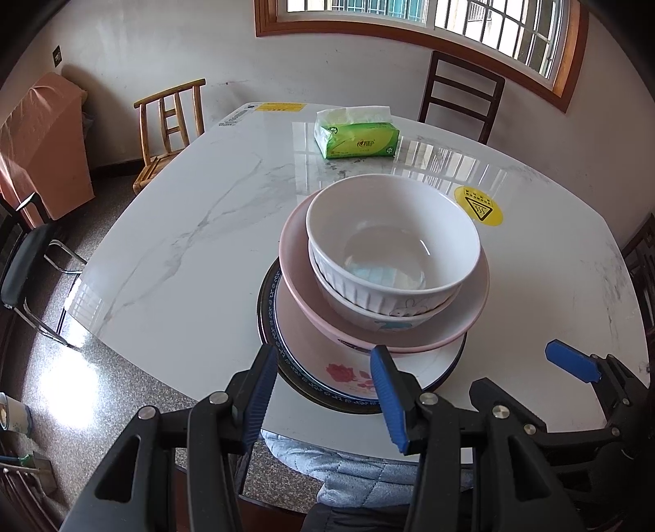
What's the length of the vector from the white ribbed ceramic bowl at (393, 242) to the spot at pixel (256, 132)?

They're about 447 mm apart.

For this image, determine the depth of the spot at pixel (343, 145).

I'd estimate 365 mm.

I'm trying to tell which is farther from the camera, the spot at pixel (270, 269) or the white ribbed ceramic bowl at (393, 242).

Probably the spot at pixel (270, 269).

How much depth separates the spot at pixel (364, 159) from the spot at pixel (145, 134)?

Estimated 477 mm.

What is the distance between the camera and the spot at pixel (260, 453)?

661 mm.

